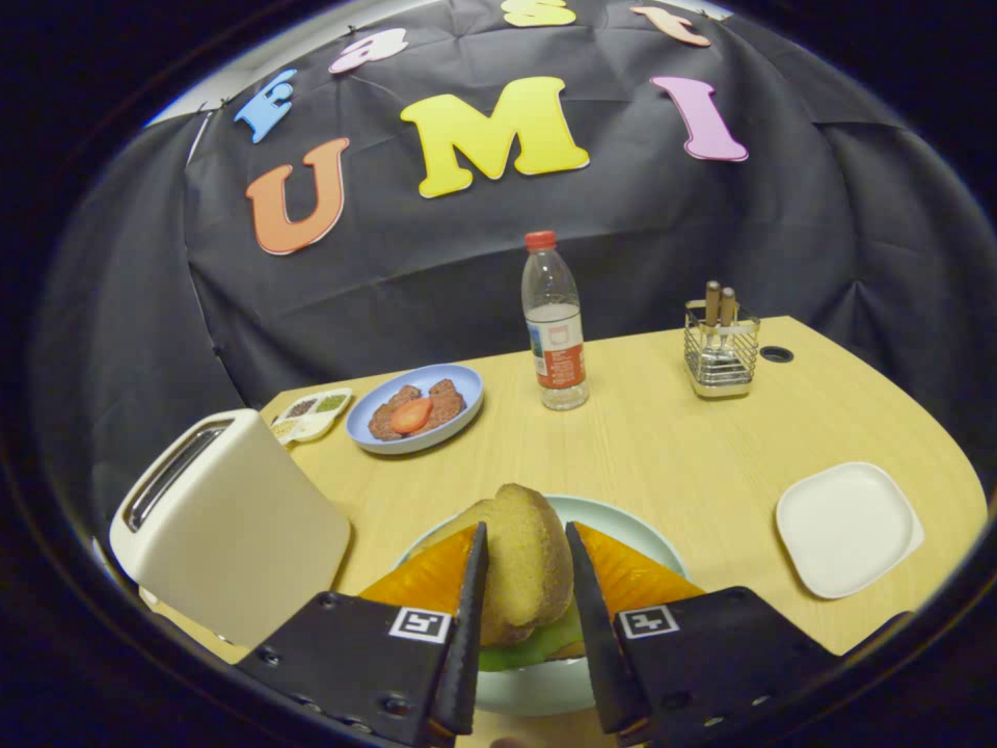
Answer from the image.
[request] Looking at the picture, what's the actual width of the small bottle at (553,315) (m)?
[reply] 0.060m
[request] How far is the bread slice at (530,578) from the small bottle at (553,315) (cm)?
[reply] 29.9cm
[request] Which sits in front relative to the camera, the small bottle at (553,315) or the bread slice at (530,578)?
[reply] the bread slice
